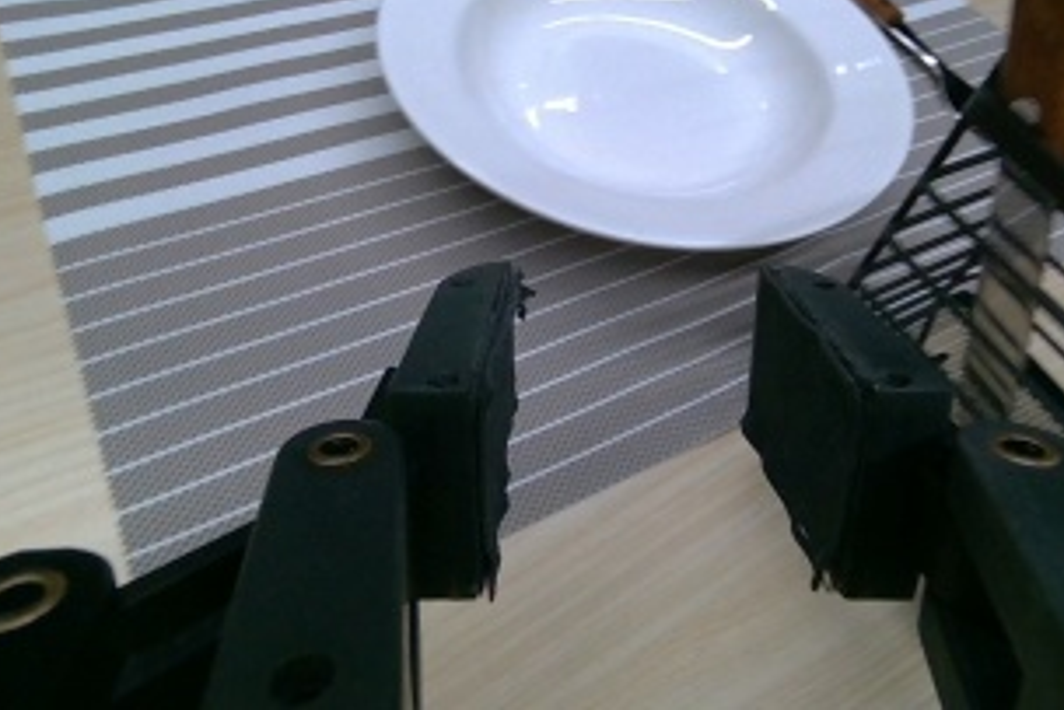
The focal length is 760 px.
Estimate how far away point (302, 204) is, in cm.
27.3
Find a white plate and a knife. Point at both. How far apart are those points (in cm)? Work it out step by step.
White plate: at (642, 75), depth ≈ 32.9 cm
Knife: at (1044, 71), depth ≈ 13.1 cm
Gap across the image ≈ 7.6 cm
Depth gap = 32.9 − 13.1 = 19.8 cm
Total distance = √(gap across the image² + depth gap²) = √(7.6² + 19.8²) = 21.2 cm
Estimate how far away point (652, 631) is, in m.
0.20
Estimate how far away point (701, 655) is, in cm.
20.1
